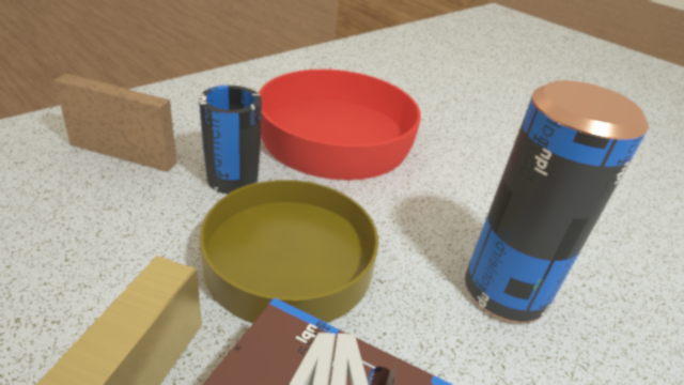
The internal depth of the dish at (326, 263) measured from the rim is 1.8 cm.
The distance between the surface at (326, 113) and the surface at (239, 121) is 15.4 cm.
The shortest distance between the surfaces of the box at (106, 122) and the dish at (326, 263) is 7.4 cm.
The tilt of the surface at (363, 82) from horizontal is 88 degrees.
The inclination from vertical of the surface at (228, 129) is 1 degree.
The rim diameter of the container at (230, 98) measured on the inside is 3.3 cm.
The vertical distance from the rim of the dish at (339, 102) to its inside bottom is 3.0 cm.
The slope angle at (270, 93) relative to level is 87 degrees.
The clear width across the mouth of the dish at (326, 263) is 10.3 cm.
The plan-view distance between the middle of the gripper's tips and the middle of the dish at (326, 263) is 14.5 cm.
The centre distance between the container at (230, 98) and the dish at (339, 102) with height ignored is 10.9 cm.
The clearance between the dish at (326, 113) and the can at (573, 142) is 10.6 cm.
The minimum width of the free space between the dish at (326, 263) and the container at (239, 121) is 2.1 cm.
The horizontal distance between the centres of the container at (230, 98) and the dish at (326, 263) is 9.5 cm.
